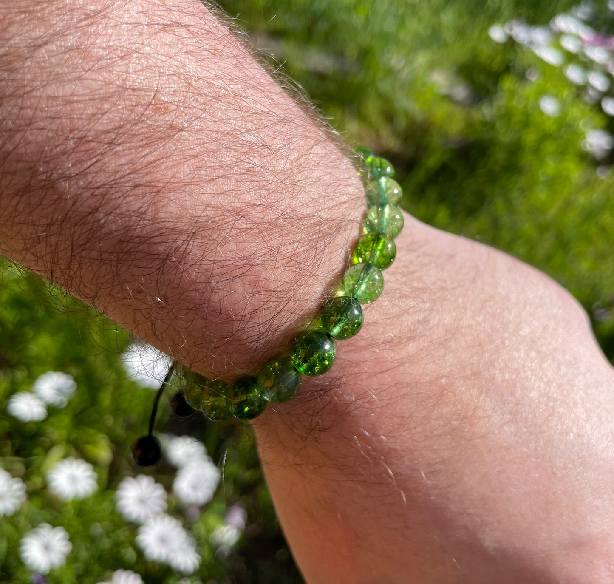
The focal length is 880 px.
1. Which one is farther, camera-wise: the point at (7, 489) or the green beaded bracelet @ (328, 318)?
The point at (7, 489).
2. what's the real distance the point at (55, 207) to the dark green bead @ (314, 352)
2.0 inches.
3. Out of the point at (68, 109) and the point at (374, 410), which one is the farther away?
The point at (374, 410).
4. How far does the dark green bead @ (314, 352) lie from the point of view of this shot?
6.2 inches.
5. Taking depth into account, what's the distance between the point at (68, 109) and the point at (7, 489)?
4.7 inches.
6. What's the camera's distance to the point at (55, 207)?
5.7 inches.
